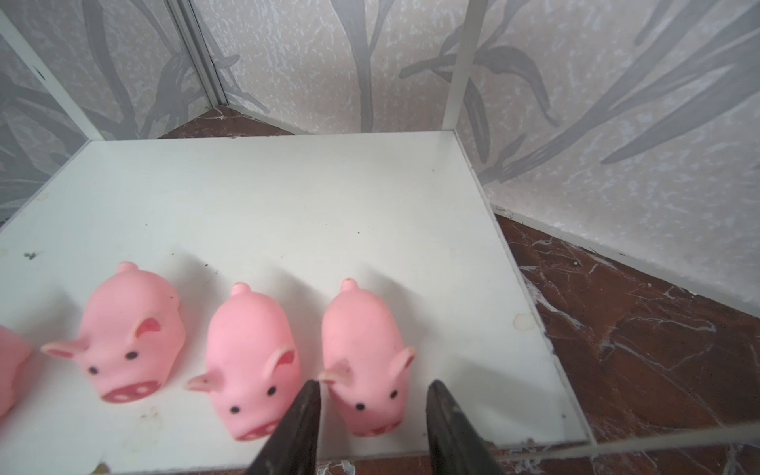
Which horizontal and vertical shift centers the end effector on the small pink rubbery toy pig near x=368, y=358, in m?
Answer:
0.000 meters right, 0.015 meters up
